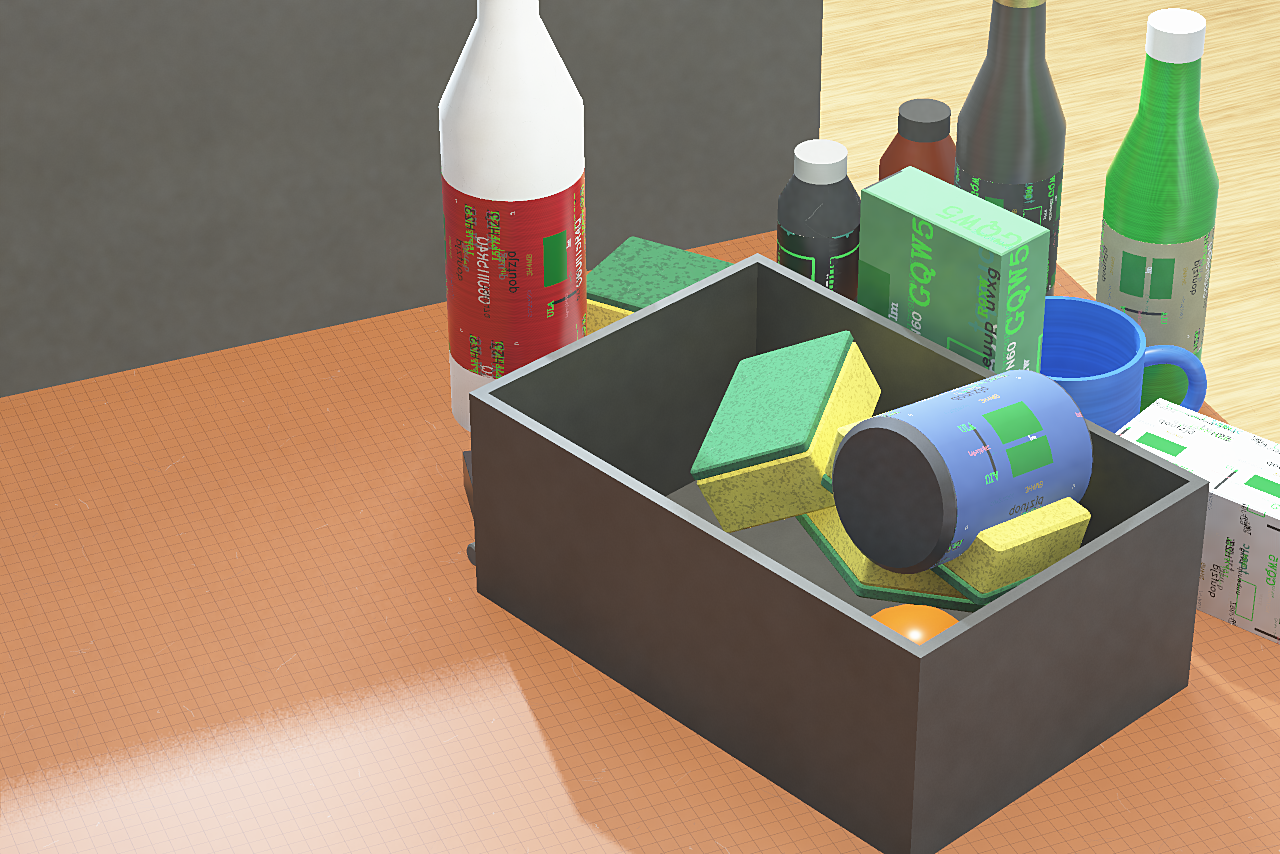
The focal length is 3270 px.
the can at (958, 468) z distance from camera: 1.5 metres
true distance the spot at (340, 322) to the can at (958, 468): 0.8 metres
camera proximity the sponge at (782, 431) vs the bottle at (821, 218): the sponge
